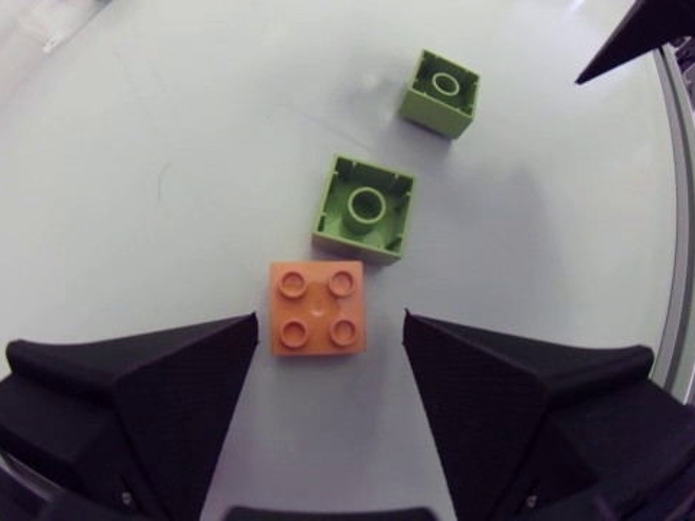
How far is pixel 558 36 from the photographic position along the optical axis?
187 millimetres

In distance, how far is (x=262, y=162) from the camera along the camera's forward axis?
0.436 ft

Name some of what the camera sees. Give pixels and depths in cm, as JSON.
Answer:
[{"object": "white bench", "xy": [97, 187], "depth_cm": 12.1}, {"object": "small orange four-stud plastic brick", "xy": [317, 307], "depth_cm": 10.5}]

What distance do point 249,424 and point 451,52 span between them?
0.218 metres

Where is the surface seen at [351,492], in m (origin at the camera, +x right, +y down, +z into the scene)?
(0.003, 0.099, 0.114)

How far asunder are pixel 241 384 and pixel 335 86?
0.137 metres

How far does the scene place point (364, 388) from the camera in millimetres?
123

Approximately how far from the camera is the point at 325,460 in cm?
11.6

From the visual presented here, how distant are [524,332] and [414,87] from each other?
124mm

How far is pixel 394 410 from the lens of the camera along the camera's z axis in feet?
0.403

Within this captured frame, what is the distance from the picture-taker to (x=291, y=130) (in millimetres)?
137

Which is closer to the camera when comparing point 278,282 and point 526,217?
point 278,282

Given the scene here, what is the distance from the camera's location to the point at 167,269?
0.120 metres

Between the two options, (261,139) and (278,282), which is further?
(261,139)

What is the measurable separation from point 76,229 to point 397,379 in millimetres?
160

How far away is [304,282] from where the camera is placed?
104 millimetres

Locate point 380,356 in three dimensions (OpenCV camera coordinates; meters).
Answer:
(0.013, 0.038, 0.126)
